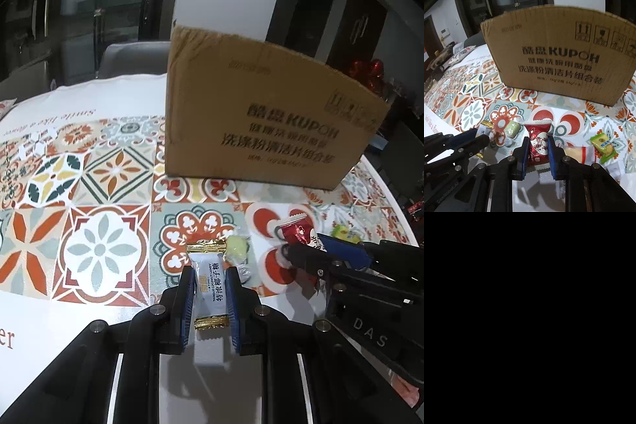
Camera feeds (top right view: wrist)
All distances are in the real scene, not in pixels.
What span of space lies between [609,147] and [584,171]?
0.259 feet

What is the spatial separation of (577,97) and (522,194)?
0.183 m

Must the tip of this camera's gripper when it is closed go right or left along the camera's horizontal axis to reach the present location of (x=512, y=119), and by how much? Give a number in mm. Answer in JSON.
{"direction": "left", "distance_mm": 41}

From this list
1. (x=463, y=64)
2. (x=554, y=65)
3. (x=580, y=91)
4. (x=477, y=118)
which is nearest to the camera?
(x=554, y=65)

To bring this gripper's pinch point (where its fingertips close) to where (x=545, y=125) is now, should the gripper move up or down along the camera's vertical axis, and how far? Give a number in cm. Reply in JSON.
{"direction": "up", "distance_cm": 2.1}

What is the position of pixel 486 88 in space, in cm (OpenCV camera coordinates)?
(-11.5, -4.7, 24.5)

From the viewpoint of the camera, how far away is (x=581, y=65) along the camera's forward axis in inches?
4.41

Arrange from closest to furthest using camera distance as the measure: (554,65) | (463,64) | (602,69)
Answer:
(602,69)
(554,65)
(463,64)

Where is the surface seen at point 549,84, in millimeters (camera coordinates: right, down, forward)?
(33, -38, 168)

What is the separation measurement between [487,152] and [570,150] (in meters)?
0.132

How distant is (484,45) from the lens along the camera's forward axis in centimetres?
59.6

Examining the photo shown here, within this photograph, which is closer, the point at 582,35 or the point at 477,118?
the point at 582,35

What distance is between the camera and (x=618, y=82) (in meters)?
0.100

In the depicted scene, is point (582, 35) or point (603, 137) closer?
point (582, 35)

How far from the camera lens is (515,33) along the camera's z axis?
0.349 feet

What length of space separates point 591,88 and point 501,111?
16.4 centimetres

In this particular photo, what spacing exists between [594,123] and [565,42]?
0.129 meters

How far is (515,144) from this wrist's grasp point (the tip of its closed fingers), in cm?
4.3

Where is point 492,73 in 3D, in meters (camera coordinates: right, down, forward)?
(-0.114, -0.099, 0.282)

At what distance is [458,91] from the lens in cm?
28.1

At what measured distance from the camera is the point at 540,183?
0.106 meters

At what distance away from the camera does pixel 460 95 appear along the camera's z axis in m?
0.264

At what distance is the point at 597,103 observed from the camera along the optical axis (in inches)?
6.20

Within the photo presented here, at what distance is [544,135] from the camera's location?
11.4cm

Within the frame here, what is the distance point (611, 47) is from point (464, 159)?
0.647 feet

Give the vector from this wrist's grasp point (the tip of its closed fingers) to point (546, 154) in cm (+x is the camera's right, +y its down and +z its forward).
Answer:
(0.6, 0.9, -2.5)
